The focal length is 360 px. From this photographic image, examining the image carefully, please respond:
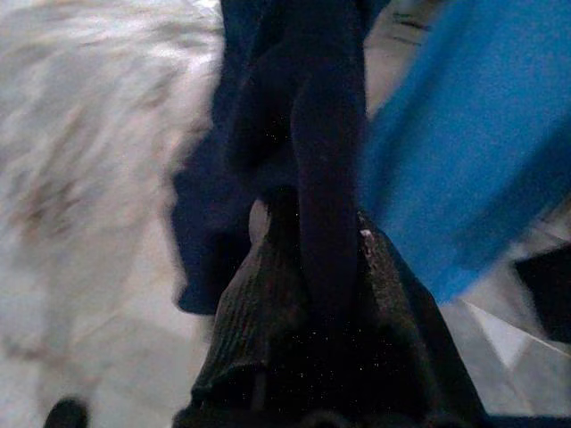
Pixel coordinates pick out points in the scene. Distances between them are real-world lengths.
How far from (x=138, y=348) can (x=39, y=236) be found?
335 millimetres

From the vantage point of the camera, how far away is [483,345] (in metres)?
0.693

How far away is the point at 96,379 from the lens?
61.9cm

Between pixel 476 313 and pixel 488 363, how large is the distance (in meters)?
0.095

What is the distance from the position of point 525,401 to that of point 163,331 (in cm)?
65.9

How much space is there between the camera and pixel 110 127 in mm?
933

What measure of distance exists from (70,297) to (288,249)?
766 mm

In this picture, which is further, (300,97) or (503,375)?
(503,375)

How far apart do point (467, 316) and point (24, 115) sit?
1152 mm

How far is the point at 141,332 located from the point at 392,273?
0.699 metres

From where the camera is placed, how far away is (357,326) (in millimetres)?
59

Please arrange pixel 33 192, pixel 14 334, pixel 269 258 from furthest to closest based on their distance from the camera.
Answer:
pixel 33 192 > pixel 14 334 > pixel 269 258

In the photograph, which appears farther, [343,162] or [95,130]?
[95,130]

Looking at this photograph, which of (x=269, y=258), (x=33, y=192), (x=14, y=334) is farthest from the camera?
(x=33, y=192)

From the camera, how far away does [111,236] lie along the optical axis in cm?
77.2

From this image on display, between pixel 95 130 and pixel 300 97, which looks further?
pixel 95 130

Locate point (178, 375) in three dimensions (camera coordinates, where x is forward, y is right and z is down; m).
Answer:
(0.630, -0.184, 0.286)

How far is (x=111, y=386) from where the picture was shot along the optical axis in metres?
0.615

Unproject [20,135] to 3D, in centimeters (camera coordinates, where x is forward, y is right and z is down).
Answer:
(89.8, -65.6, -18.9)

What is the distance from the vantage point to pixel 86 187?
2.725ft

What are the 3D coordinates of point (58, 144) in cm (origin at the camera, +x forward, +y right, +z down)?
(89.0, -55.7, -16.6)

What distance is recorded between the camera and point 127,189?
0.837 meters

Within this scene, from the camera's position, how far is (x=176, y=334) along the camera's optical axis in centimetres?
66.7
